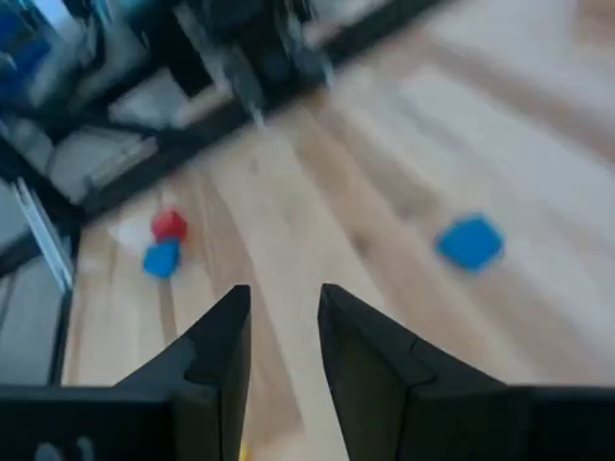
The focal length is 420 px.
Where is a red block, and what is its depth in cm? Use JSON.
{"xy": [168, 226], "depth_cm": 46.8}
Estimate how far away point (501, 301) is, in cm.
26.2
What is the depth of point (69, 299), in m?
0.52
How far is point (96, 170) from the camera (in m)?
0.66
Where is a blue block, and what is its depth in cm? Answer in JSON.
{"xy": [469, 242], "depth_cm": 28.9}
